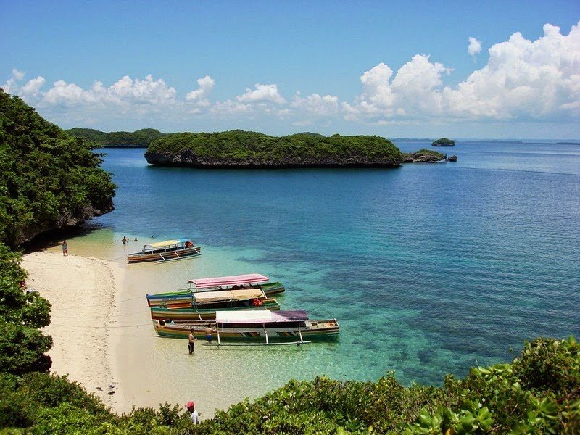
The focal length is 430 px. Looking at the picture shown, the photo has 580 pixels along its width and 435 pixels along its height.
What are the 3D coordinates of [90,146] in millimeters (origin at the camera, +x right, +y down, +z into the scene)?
(-22797, -8097, 49406)

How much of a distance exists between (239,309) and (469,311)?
14063 mm

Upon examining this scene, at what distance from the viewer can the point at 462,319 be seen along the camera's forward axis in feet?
83.1

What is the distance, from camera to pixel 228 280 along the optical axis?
29516mm

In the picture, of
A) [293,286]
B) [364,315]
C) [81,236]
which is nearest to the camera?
[364,315]

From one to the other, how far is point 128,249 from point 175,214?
1849cm

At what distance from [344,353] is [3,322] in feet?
48.6

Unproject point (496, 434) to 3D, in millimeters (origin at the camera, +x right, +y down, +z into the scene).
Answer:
(3342, 3518, 6988)

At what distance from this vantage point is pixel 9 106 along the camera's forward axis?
40188 mm

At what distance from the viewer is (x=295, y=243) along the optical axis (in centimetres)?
4253

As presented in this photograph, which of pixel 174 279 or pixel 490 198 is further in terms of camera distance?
pixel 490 198

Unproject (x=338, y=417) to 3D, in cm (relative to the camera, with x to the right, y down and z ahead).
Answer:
(118, 489, 1056)

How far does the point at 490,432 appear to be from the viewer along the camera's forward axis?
6891 millimetres

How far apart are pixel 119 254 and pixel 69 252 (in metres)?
4.20

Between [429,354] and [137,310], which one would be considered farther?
[137,310]

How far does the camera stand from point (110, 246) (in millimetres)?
41500

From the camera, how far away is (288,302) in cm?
2834

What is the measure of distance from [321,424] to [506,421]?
14.6 ft

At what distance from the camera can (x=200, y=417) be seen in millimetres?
16625

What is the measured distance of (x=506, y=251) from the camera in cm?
3750

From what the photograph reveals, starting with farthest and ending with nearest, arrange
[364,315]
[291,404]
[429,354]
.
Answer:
1. [364,315]
2. [429,354]
3. [291,404]

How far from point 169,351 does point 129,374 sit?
2625 millimetres

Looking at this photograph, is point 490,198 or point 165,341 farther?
point 490,198
